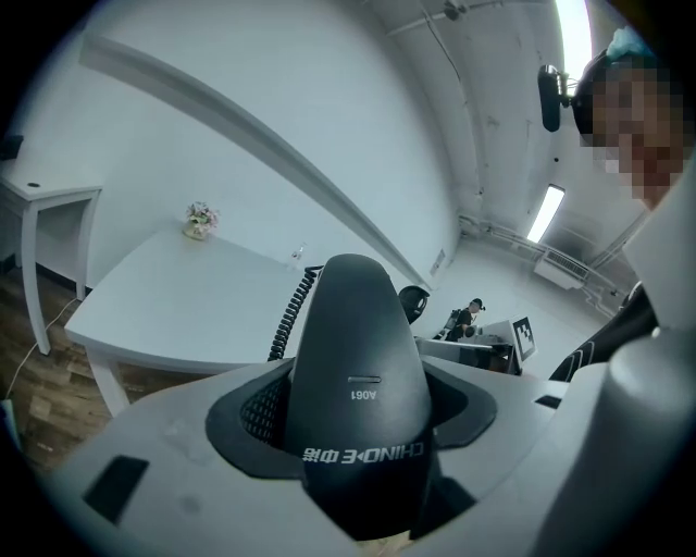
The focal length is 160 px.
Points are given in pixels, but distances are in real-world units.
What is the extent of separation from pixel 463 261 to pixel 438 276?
0.75 metres

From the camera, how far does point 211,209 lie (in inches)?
24.70

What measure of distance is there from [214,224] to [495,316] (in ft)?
14.00

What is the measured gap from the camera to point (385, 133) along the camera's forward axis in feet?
3.62

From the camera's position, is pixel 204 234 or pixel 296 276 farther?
pixel 296 276

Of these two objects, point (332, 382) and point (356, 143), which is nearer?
point (332, 382)

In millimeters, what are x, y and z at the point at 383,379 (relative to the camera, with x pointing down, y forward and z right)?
(52, 76, 17)

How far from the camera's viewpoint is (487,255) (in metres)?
3.02

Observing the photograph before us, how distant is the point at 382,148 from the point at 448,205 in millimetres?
1795

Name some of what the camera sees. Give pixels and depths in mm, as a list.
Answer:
- small ornament (200,219): 575 mm

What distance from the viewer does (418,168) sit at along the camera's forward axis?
1.53m

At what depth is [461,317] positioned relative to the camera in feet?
7.40

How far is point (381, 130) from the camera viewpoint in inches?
41.95

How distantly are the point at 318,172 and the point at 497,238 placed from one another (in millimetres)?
3693

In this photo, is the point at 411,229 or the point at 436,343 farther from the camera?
the point at 411,229

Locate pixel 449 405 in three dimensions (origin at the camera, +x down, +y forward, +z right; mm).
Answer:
(65, 63, 50)

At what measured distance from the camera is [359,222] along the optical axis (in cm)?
153.5

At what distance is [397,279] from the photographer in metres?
2.47
